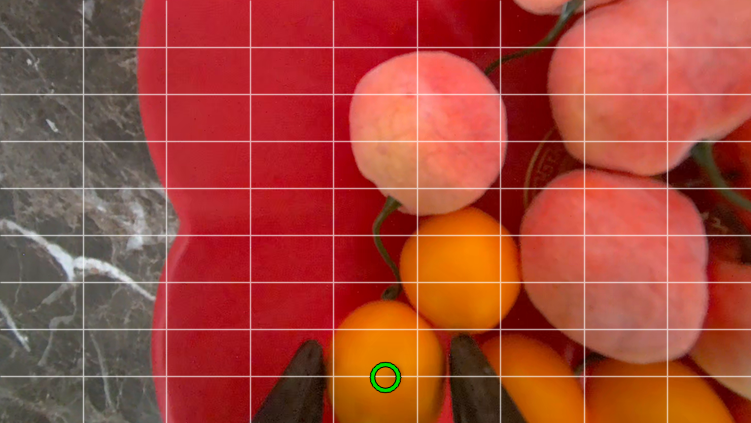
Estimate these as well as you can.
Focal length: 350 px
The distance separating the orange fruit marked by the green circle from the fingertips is 1.5 cm.
